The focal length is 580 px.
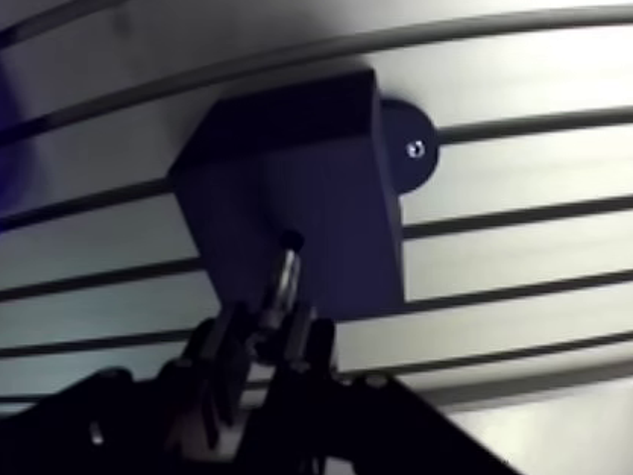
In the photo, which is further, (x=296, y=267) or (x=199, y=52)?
(x=199, y=52)

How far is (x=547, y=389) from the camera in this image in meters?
0.34

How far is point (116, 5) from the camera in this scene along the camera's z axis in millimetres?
237

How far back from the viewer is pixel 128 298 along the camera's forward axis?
0.34 m

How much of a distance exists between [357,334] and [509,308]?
89 millimetres

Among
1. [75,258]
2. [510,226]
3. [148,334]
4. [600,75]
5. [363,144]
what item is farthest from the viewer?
[148,334]

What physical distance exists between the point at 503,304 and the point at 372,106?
15.8 cm

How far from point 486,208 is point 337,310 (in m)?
0.10

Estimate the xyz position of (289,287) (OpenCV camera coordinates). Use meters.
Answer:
(-0.009, 0.017, 0.194)

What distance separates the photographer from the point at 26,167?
29.1 centimetres

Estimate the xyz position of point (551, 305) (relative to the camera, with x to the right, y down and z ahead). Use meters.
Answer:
(0.134, 0.038, 0.311)

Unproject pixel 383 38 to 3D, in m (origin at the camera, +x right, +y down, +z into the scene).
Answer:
(0.028, -0.087, 0.244)

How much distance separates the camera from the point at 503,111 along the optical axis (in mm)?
250

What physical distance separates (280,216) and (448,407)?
205mm

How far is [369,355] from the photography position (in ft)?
1.13

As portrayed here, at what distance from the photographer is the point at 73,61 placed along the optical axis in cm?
25.3

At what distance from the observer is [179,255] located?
31.4 centimetres

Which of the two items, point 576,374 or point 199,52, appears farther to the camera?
point 576,374

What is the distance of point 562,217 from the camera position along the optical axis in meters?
0.28

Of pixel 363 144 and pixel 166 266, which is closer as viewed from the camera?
pixel 363 144

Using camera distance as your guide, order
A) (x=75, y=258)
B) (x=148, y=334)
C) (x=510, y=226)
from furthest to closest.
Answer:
(x=148, y=334), (x=75, y=258), (x=510, y=226)

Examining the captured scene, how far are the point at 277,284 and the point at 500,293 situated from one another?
0.17 meters

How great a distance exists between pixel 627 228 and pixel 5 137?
0.34 m
